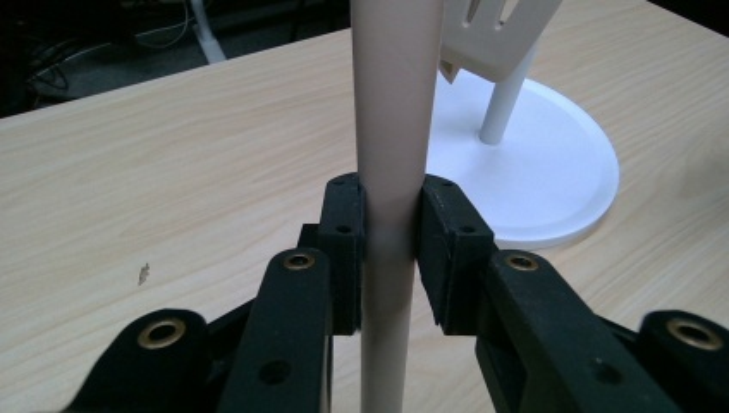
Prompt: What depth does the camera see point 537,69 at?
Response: 40.8 cm

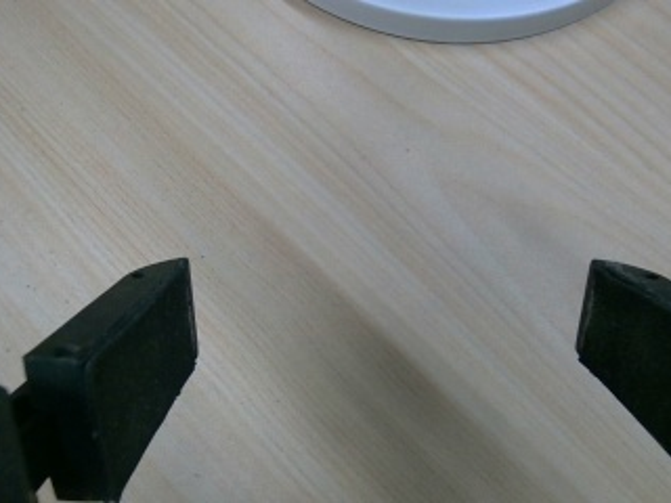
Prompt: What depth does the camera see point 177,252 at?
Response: 15.7 cm

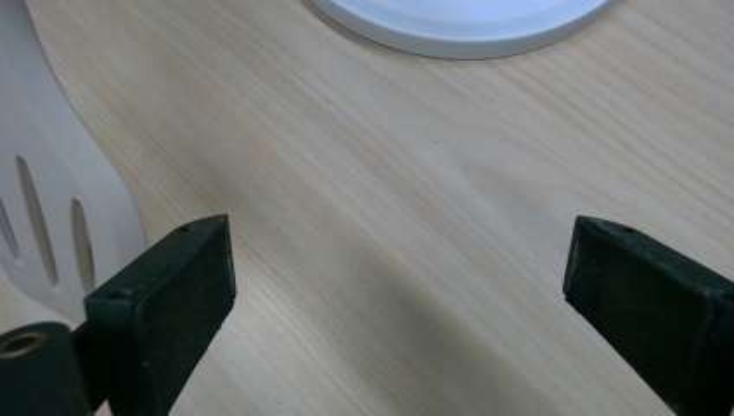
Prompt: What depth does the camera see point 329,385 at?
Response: 14.7 cm

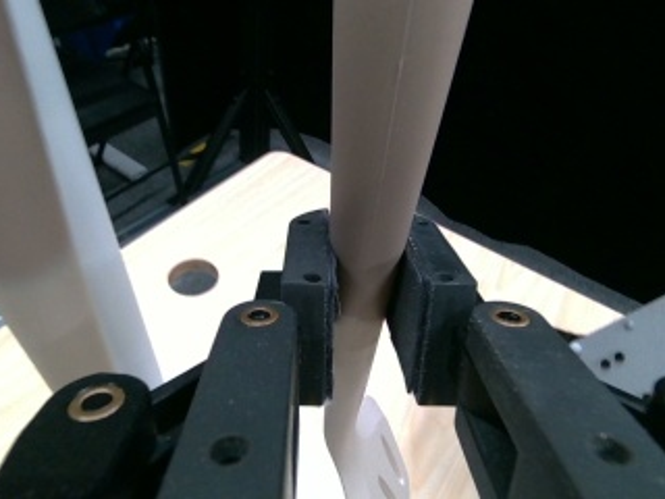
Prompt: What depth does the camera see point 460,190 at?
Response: 133.9 cm

